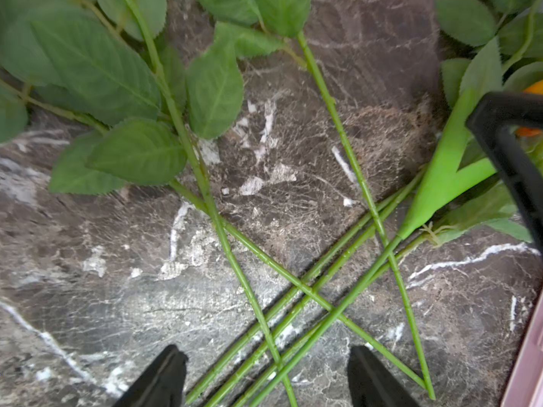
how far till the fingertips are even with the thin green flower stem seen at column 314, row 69 142mm
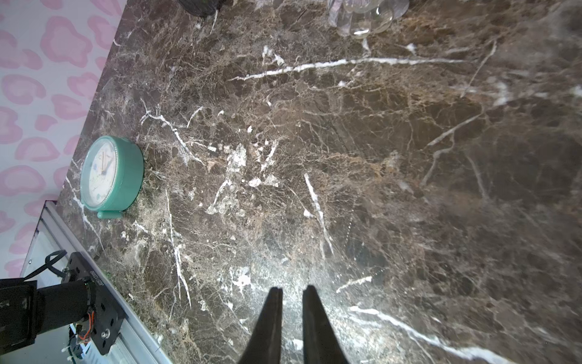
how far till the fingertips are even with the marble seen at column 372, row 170 126mm
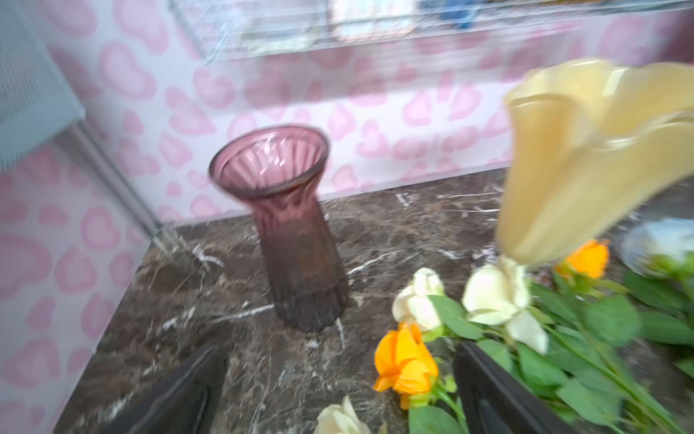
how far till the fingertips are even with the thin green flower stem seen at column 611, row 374 77mm
